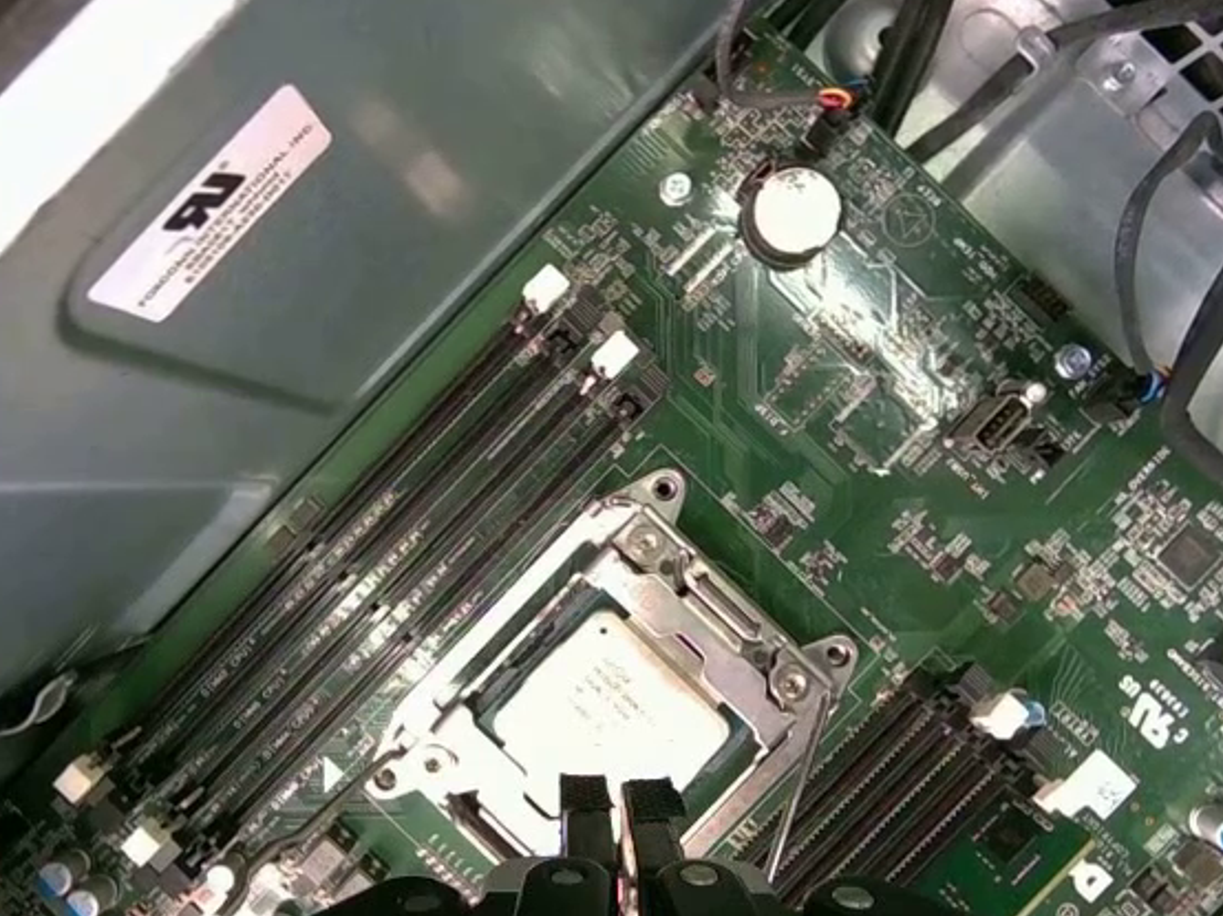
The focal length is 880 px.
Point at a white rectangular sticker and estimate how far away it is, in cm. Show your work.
Pixel: (246, 177)
Opposite edges: (121, 309), (312, 109)
Apparent size = sqrt((312 - 121)**2 + (309 - 109)**2) = 277 px
Real size ~ 3.0 cm
Distance from the camera = focal length * real size / apparent size = 880 * 3.0 / 277 = 9.5 cm
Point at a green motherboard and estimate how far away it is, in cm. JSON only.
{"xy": [928, 475], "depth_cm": 20.3}
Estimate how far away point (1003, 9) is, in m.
0.220
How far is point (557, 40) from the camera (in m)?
0.133
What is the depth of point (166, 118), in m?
0.076
